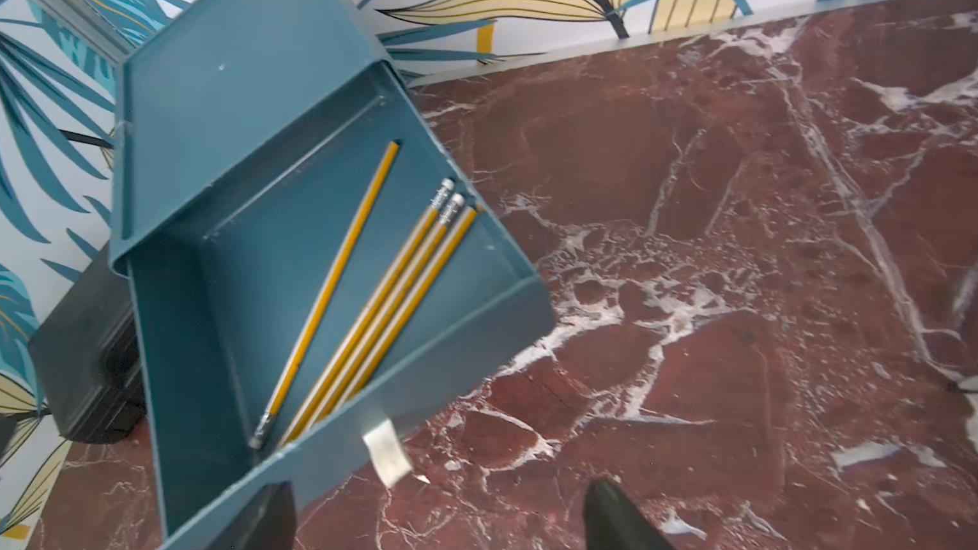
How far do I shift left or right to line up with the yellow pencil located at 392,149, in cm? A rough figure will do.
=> 3cm to the left.
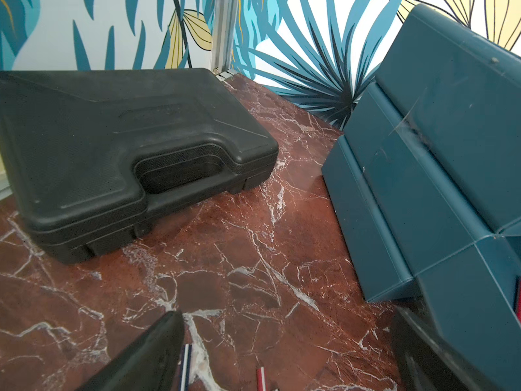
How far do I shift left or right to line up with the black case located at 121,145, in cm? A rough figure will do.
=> 15cm to the left.
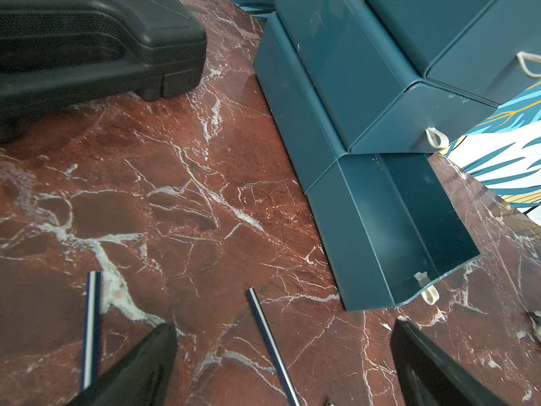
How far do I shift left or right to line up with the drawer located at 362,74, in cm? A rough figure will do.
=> 6cm to the right.
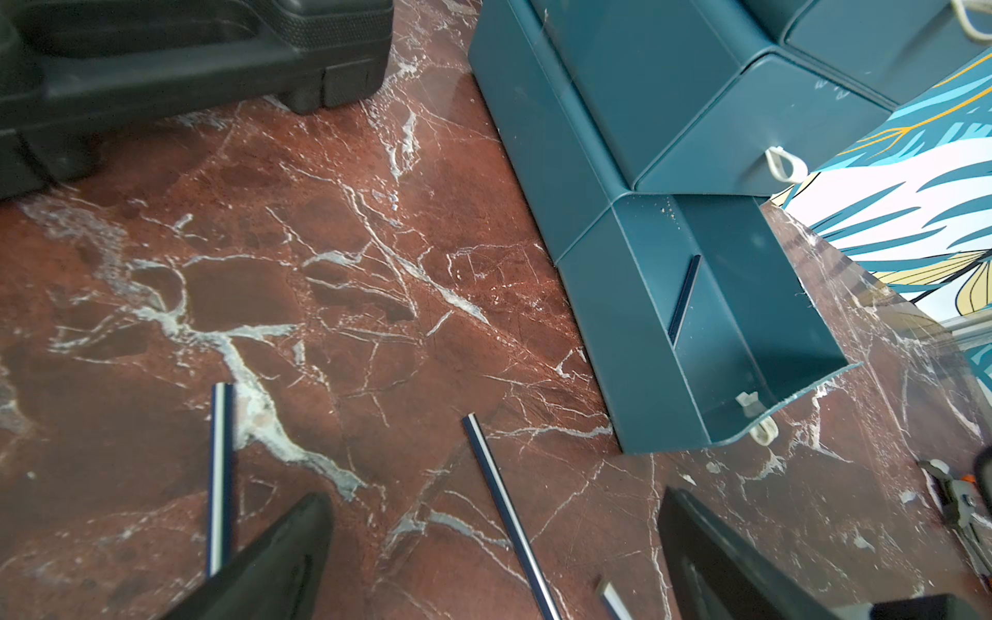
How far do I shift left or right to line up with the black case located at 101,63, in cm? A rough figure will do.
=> 15cm to the left.
